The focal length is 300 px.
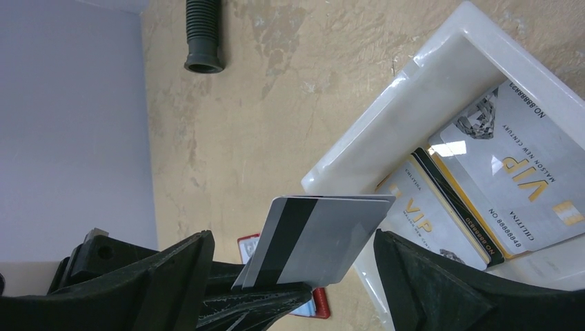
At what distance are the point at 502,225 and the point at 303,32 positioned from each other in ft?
0.843

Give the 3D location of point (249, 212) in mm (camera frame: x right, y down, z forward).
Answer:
(-69, 60, 425)

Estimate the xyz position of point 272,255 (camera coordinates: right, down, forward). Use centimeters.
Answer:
(-1.3, 4.3, 14.9)

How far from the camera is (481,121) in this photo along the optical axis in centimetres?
17.8

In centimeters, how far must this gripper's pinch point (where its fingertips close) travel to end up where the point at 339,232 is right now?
2.5

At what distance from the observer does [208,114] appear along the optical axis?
50.2 centimetres

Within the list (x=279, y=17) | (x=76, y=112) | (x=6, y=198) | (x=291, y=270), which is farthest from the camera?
(x=76, y=112)

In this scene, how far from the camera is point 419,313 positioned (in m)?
0.093

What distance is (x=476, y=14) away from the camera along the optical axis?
0.408ft

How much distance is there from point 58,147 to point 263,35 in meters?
0.612

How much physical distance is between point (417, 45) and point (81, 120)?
783 mm

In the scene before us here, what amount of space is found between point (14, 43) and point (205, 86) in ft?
1.657

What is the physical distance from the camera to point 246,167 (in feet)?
1.380

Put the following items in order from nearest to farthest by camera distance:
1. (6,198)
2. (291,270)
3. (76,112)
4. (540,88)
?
(540,88) < (291,270) < (6,198) < (76,112)

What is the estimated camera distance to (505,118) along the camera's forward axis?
0.168 m

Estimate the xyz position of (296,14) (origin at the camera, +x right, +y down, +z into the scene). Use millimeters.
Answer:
(-1, -169, 323)

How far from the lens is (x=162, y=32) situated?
0.655 m

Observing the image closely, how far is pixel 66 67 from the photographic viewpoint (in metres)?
0.700

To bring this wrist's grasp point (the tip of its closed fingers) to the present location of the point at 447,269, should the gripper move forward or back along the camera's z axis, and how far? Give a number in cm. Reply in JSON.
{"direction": "back", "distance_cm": 6.3}

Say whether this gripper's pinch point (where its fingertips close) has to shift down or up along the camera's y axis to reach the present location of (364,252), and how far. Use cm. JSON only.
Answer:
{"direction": "down", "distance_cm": 3.7}

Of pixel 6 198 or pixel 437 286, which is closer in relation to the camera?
pixel 437 286

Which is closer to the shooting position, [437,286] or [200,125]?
[437,286]

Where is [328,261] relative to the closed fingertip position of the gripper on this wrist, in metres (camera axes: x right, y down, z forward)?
(0.019, 0.025, 0.020)

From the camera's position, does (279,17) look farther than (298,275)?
Yes

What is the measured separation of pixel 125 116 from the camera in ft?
2.524

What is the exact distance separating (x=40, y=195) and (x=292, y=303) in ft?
2.471

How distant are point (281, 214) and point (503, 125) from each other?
0.138 meters
